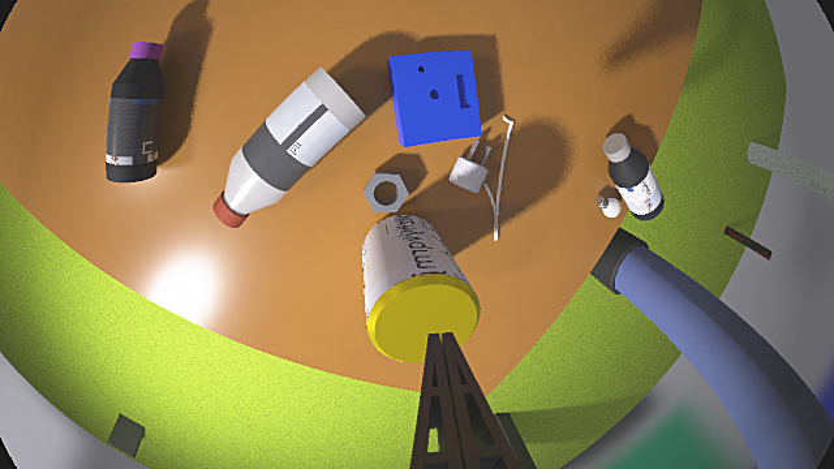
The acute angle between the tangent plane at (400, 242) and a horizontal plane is 90 degrees.
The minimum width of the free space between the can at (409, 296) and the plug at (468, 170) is 42 mm.
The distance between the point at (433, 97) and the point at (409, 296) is 145 mm.
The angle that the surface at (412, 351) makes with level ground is 0 degrees.
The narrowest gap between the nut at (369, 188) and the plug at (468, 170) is 37 mm.
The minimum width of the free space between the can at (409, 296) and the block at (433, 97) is 61 mm.
